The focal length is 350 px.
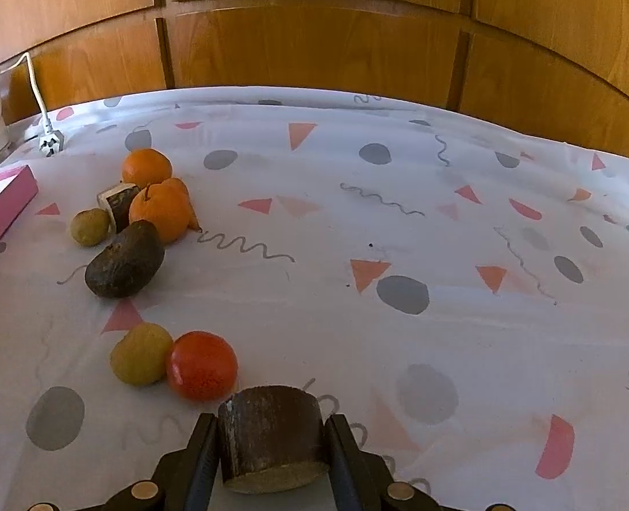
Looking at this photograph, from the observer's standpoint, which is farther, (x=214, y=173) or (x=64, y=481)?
(x=214, y=173)

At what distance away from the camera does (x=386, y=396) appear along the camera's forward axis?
0.138 metres

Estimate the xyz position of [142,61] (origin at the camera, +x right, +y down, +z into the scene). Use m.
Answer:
(-0.226, -0.291, 0.408)

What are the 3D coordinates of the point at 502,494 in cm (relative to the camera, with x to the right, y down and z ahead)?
(8.0, 8.8, 10.3)

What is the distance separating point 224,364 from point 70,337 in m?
0.091

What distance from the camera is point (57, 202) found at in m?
0.247

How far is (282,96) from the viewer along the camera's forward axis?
425 mm

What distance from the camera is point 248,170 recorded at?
285mm

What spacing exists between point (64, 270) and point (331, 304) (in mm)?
165

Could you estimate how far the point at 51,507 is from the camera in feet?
0.159

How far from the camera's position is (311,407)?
105 mm

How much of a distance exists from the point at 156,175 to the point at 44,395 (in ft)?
0.594

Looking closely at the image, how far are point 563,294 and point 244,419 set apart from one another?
22.8cm

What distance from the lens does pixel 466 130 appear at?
0.402 m

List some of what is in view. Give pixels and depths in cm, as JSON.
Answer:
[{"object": "brown cut chunk", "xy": [272, 438], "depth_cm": 9.0}, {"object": "tablecloth", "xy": [452, 296], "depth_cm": 19.0}]

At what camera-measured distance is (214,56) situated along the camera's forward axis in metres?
0.412

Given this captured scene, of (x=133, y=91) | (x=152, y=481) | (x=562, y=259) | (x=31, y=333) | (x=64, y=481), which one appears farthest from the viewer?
(x=133, y=91)

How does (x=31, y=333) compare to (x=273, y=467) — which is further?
(x=31, y=333)
